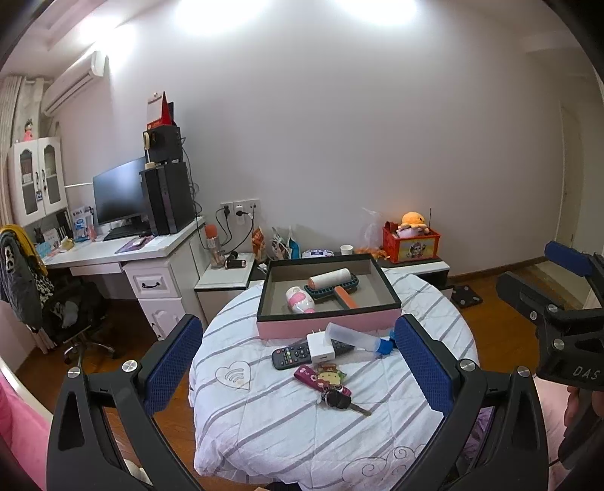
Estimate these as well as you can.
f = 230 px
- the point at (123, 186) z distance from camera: 113.7 centimetres
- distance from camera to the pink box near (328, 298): 52.7 centimetres
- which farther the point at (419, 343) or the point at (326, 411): The point at (326, 411)
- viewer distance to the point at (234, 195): 134.4 centimetres
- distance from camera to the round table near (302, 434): 23.7 centimetres
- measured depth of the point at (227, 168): 128.0 centimetres
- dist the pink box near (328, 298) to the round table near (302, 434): 32.6 centimetres
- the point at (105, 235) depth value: 126.4 centimetres
